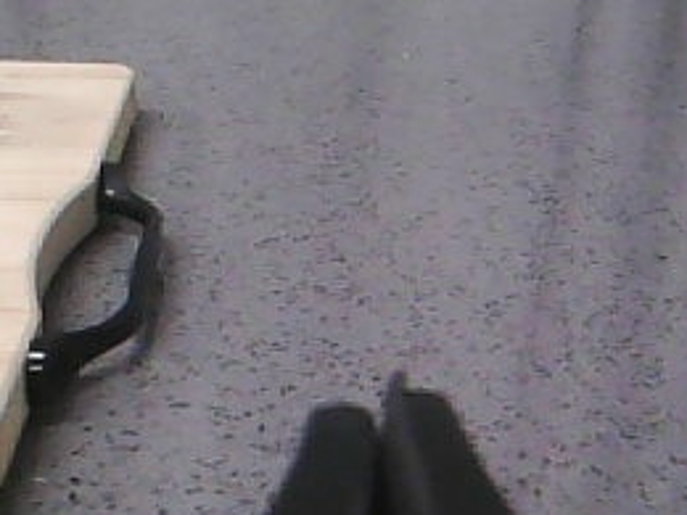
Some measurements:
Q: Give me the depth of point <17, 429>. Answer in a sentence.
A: The depth of point <17, 429> is 0.276 meters.
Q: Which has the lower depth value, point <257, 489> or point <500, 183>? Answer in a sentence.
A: Of point <257, 489> and point <500, 183>, the shallower in depth is point <257, 489>.
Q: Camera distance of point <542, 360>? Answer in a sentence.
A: The distance between the camera and point <542, 360> comes out to 0.323 meters.
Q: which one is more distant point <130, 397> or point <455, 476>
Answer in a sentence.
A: Checking point <130, 397> against point <455, 476>, the farther from the camera turns out to be point <130, 397>.
